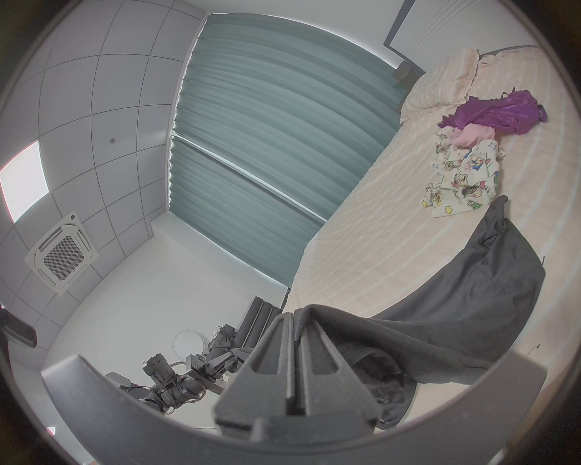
Tell me the distance from the camera to point column 293, row 198.
About 6.1 feet.
From where the camera is, is point column 421, row 279 the more distant one compared to point column 225, row 133? Yes or no?
No.
Estimate the real-world distance between point column 293, row 198 and point column 161, row 209.
About 8.6 feet.
